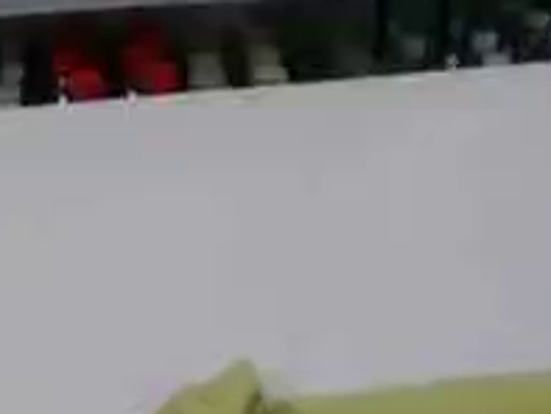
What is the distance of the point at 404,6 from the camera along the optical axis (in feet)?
2.94

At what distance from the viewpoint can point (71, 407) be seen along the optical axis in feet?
0.74

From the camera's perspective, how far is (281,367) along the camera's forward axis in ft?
0.80

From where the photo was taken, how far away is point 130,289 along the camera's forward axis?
27.0 centimetres

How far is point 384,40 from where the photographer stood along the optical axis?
92.1 cm

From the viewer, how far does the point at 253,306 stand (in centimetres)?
26.5

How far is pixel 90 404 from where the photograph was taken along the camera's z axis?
226 millimetres

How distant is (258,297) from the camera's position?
0.879 ft

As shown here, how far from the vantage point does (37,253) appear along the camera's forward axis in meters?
0.28
